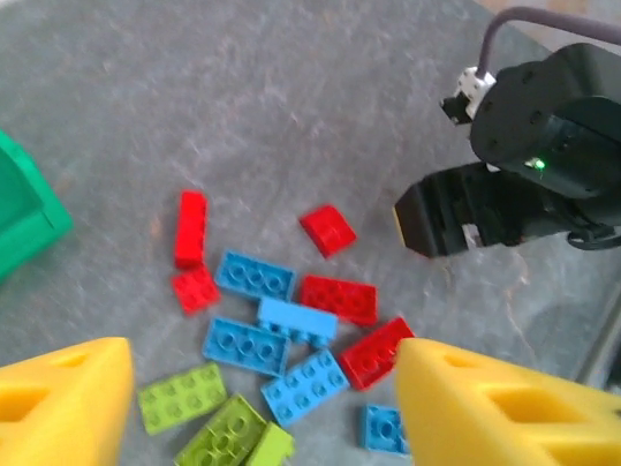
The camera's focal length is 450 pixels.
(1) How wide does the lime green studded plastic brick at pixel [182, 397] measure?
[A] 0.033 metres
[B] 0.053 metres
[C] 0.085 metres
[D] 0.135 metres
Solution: [A]
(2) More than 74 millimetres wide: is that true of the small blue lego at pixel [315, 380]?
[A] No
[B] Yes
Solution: [A]
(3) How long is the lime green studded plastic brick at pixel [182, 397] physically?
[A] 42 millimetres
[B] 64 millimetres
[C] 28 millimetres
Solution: [B]
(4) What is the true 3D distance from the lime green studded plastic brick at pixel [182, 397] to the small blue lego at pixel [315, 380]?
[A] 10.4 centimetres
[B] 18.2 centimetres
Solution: [A]
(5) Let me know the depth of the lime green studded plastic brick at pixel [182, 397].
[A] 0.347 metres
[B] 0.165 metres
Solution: [A]
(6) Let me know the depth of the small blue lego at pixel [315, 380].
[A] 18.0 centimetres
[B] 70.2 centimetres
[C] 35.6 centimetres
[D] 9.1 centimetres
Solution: [C]
